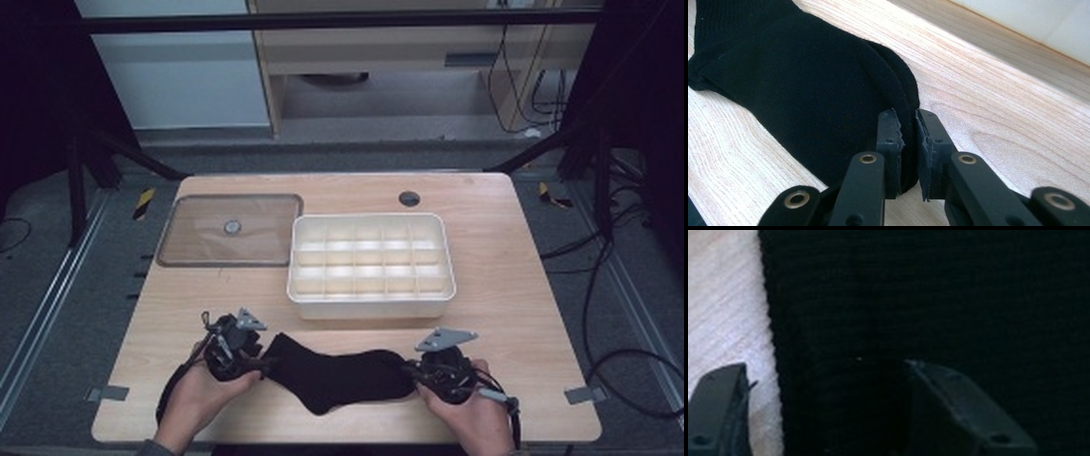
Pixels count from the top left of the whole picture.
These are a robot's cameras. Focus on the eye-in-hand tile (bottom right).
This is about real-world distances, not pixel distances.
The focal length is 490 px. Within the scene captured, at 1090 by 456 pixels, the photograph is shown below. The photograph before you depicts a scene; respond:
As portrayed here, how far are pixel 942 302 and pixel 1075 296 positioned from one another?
0.047 metres

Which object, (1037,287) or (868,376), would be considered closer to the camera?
(868,376)

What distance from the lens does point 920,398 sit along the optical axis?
0.297 ft

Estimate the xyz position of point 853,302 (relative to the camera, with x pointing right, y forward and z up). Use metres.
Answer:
(-0.008, 0.102, 0.008)

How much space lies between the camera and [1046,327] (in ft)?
0.442

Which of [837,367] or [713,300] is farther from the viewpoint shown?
[713,300]

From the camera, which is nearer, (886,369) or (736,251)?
(886,369)

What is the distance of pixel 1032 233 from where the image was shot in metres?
0.140

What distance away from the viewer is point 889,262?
109mm

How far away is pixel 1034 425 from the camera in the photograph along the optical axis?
0.354ft

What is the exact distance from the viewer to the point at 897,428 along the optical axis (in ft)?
0.324

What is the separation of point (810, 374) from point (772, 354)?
0.026m

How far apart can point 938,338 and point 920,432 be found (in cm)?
2.4

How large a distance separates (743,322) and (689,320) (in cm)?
1.3

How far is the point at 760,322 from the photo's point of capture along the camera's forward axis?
119 mm

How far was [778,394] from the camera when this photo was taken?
0.375 ft

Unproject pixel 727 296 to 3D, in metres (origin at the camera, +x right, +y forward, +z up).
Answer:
(-0.041, 0.118, 0.012)
